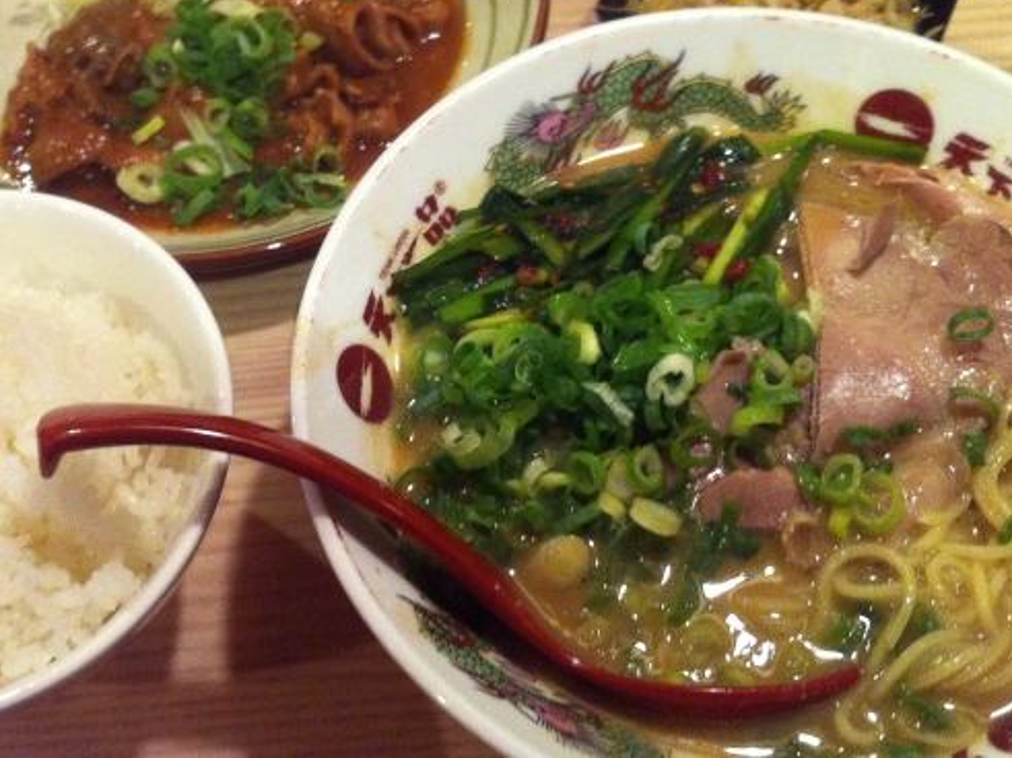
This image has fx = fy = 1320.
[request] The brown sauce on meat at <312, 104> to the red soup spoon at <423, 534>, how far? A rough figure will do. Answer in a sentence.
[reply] The segment joining the brown sauce on meat at <312, 104> and the red soup spoon at <423, 534> has a length of 18 cm.
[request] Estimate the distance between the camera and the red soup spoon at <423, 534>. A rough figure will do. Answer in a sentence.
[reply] The red soup spoon at <423, 534> is at a depth of 25 cm.
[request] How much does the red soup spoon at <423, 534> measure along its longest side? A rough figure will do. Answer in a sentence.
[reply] In real life, the red soup spoon at <423, 534> is about 16 cm long.
